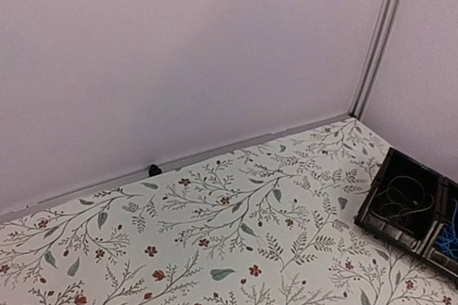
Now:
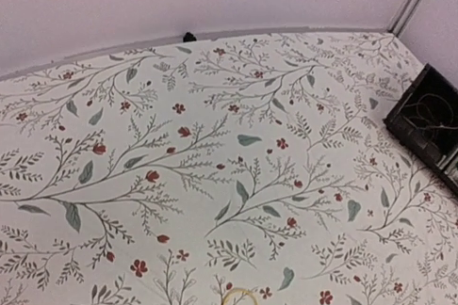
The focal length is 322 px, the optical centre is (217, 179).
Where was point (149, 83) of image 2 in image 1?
[120, 227]
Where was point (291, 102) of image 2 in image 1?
[260, 223]
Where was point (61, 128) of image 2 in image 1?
[42, 280]
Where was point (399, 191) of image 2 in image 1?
[379, 288]
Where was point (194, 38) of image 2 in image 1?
[159, 170]
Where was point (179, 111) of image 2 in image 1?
[151, 254]
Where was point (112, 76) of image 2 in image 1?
[84, 223]
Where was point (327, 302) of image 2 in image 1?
out of view
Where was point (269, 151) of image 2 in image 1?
[243, 281]
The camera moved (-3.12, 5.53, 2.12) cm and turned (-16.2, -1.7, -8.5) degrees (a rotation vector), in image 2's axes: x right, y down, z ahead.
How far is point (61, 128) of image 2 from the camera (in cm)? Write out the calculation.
In image 1: (42, 280)
Lens distortion: too large to triangulate
Depth ≈ 36.7 cm
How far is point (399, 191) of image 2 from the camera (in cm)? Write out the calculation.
In image 1: (379, 288)
Lens distortion: too large to triangulate
Depth ≈ 40.7 cm
